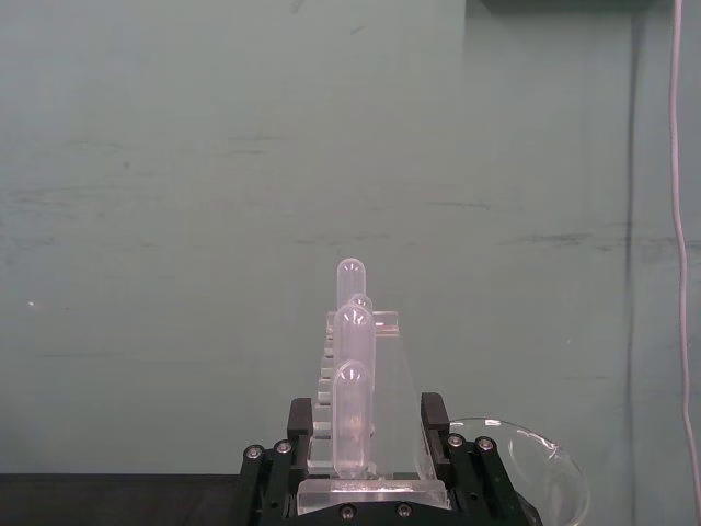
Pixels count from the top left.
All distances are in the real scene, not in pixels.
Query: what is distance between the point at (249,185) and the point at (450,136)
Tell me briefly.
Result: About 0.27 m, straight-line.
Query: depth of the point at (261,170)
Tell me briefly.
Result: The depth is 0.57 m.
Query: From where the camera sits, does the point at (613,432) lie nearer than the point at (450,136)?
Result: no
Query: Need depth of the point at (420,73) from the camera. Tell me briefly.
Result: Estimated at 0.54 m.
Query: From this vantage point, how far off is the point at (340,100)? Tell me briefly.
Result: Roughly 0.55 m from the viewpoint.
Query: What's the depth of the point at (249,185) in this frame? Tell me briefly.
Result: That's 0.58 m.
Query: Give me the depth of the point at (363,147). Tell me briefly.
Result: That's 0.57 m.
